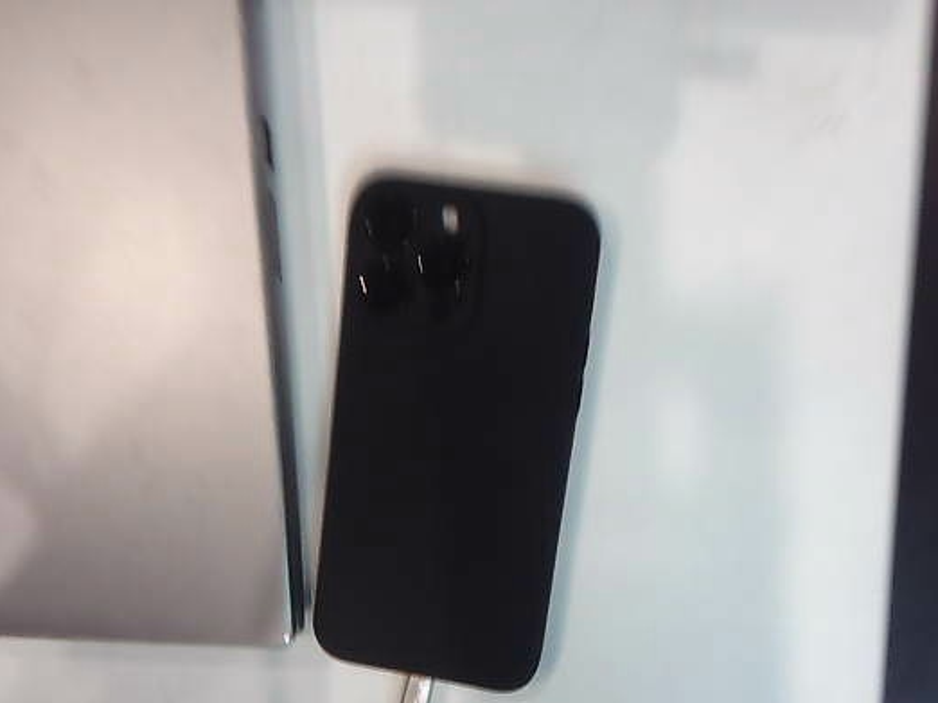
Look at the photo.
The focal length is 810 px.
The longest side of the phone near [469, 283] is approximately 15.9 cm.
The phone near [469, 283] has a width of 7.4 cm.
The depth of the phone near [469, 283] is 24.3 cm.
